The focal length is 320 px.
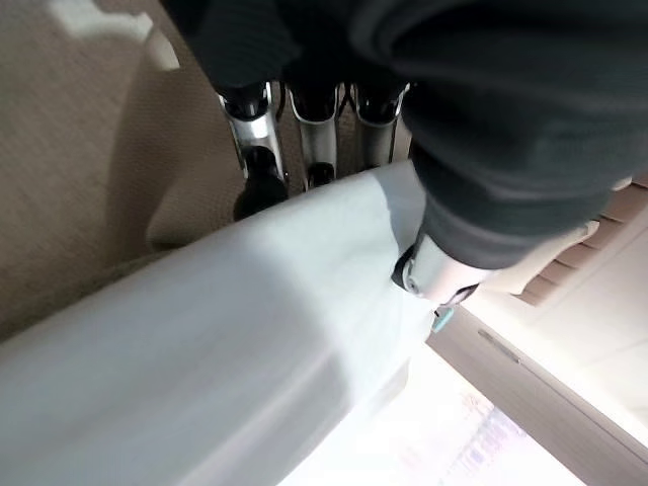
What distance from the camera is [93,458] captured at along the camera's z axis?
71 millimetres

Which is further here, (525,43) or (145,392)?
(145,392)

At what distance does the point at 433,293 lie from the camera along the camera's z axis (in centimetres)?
10.1

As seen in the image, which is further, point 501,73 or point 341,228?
point 341,228

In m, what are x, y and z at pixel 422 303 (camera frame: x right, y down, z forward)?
(0.037, 0.017, 0.127)

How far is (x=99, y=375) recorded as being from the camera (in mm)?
77

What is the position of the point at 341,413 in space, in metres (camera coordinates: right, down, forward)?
(0.004, 0.056, 0.117)

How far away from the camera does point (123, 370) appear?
0.259 ft

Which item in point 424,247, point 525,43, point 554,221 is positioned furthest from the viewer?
point 424,247

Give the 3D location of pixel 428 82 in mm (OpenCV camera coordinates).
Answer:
(18, -33, 59)

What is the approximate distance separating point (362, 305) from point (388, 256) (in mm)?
19

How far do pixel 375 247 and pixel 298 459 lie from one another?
80 mm

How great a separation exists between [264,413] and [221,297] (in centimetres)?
3.6

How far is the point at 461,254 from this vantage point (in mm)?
84

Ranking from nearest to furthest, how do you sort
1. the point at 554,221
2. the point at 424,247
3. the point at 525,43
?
1. the point at 525,43
2. the point at 554,221
3. the point at 424,247

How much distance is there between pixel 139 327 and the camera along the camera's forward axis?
0.08 meters

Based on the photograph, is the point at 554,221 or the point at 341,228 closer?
the point at 554,221

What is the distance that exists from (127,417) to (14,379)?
0.086ft

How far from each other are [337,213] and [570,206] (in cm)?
6.1

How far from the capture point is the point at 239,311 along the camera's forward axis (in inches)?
3.64

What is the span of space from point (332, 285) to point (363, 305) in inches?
0.58

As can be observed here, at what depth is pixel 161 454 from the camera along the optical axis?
0.253 ft

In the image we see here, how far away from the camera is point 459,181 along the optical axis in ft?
0.22
